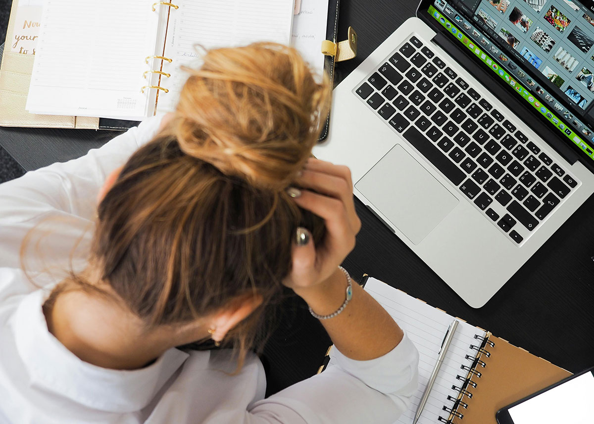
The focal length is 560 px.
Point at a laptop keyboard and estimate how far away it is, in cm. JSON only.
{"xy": [467, 139], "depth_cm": 68.7}
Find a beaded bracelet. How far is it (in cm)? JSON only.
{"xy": [345, 300], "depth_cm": 59.4}
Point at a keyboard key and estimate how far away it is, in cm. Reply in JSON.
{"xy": [434, 156], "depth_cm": 68.8}
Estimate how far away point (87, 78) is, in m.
0.685
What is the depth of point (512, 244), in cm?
67.3
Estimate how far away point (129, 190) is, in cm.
42.1
